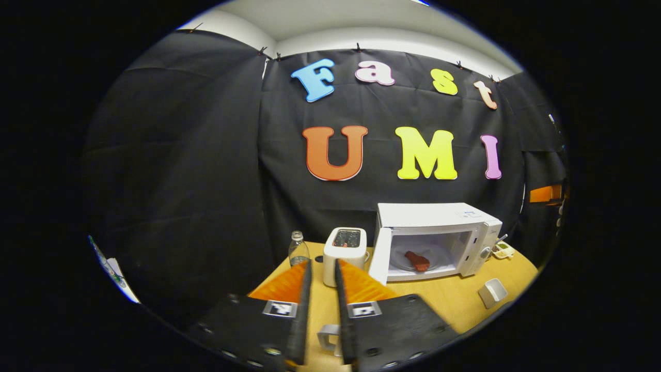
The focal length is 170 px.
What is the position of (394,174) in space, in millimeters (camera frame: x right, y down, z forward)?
(304, -77, 722)

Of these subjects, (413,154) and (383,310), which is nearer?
(383,310)

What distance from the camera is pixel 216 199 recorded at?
555 millimetres

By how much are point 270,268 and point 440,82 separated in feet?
5.223

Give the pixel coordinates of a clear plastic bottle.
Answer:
(298, 250)

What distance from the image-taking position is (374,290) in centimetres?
8.9

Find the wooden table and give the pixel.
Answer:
[454, 297]

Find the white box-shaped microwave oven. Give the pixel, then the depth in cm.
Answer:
(434, 217), 40.0 cm

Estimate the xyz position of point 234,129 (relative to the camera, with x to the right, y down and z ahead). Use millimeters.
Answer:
(-419, -298, 596)

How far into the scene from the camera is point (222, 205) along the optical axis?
0.579 metres

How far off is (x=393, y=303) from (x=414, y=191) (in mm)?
751

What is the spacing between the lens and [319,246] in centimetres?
68.6

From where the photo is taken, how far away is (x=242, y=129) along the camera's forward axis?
632 millimetres

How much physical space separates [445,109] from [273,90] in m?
0.962

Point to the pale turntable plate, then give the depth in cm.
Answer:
(439, 253), 47.8 cm

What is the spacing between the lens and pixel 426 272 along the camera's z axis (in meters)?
0.390

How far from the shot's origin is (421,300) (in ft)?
0.204

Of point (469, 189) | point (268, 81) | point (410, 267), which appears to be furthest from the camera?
point (268, 81)

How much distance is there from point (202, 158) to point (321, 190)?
0.550m

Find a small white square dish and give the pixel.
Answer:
(492, 292)

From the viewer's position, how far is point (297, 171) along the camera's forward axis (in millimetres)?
761

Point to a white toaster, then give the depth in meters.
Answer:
(345,253), 0.390 meters

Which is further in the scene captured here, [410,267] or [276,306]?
[410,267]
